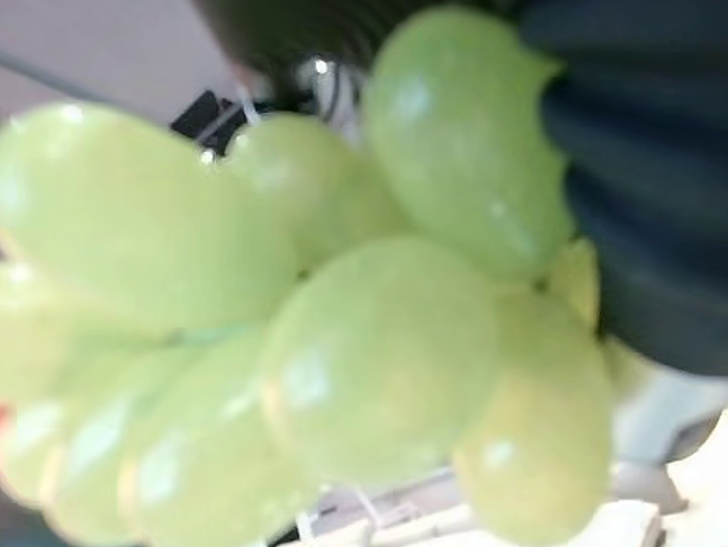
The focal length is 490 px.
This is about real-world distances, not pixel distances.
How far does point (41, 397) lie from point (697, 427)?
0.077 m

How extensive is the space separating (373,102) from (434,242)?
0.017m

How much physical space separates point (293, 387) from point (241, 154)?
0.039m

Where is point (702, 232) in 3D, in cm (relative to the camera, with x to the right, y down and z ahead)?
(2.8, -0.4, 3.8)

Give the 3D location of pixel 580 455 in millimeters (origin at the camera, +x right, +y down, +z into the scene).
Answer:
(24, 20, 51)

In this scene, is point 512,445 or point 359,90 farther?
point 359,90

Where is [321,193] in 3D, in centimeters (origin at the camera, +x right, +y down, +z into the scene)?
(-0.5, -1.0, 6.5)

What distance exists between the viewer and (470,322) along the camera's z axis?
49 millimetres

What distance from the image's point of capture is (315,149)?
6.9 cm

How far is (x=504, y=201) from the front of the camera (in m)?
0.053

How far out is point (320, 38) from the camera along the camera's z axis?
2.61 inches

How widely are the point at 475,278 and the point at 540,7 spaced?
0.026 metres

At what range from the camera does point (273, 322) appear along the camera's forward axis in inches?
2.18

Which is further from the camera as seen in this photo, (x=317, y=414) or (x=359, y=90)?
(x=359, y=90)

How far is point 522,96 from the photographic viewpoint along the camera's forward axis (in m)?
0.051

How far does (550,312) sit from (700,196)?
23mm

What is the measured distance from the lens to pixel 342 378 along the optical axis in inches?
1.73

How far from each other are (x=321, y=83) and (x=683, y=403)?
69 mm

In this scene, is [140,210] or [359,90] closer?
[140,210]

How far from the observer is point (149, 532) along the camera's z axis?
52mm

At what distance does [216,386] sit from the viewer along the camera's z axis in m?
0.056
